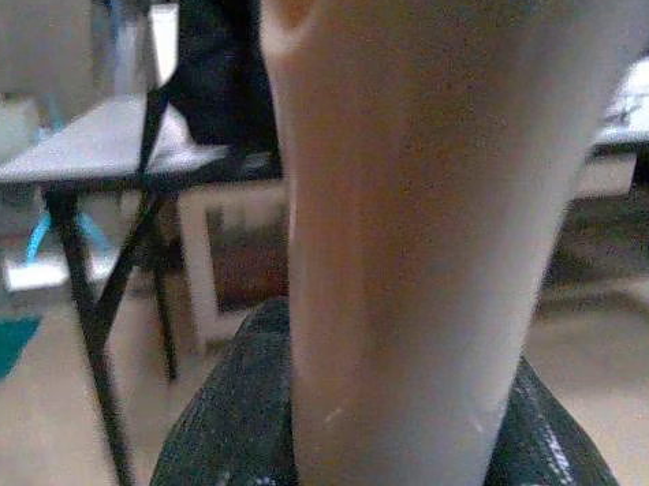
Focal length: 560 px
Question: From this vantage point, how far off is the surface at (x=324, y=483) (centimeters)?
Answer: 6.0 cm

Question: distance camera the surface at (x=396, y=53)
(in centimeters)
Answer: 4.5 cm

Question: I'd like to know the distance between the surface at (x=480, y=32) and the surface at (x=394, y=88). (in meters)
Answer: 0.008 m

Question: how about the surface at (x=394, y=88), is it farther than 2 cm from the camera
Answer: yes

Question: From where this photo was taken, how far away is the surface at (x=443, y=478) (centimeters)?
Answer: 5.6 cm

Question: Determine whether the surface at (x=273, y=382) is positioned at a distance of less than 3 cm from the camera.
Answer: no

